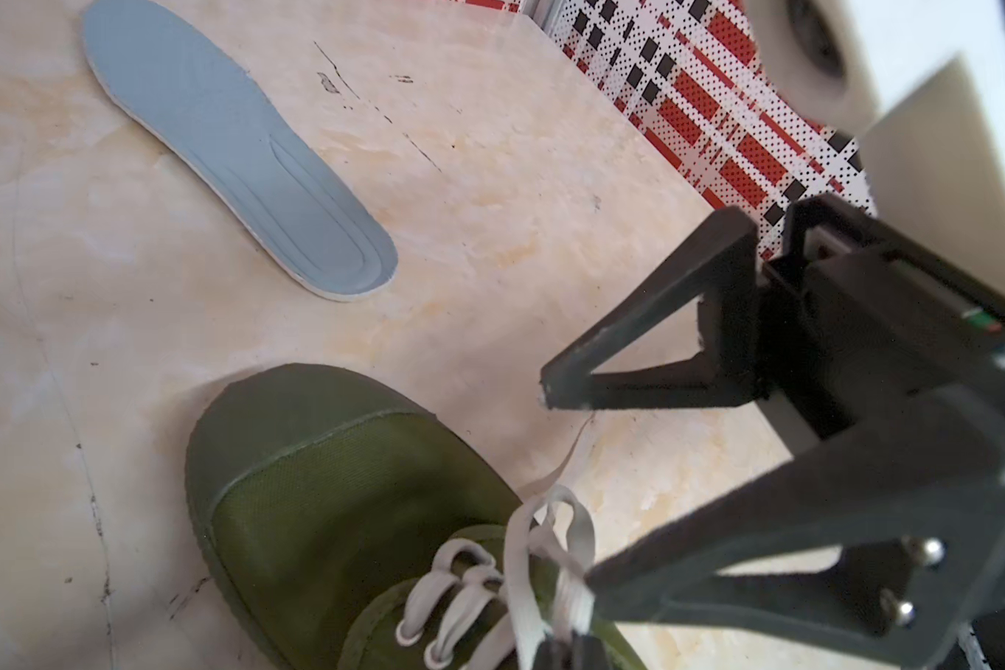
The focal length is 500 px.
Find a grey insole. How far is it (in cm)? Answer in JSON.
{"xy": [163, 71], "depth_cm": 28.6}
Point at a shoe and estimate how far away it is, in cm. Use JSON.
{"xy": [349, 513], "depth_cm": 17.6}
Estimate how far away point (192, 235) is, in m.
0.248
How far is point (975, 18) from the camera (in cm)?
7.5
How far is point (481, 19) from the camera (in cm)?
57.7
